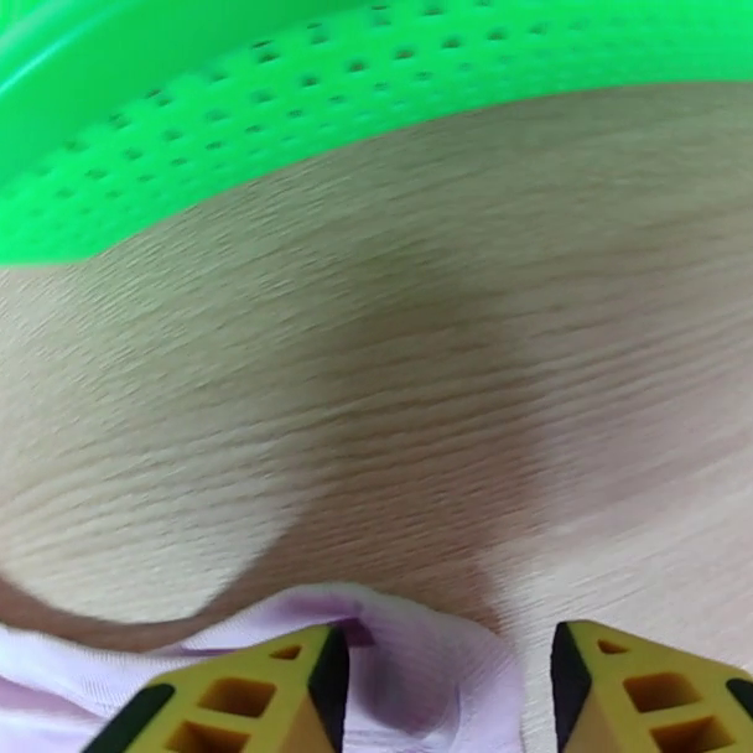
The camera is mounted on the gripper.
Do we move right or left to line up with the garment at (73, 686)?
left
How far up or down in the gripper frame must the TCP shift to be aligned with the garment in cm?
down by 6
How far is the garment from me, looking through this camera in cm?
12
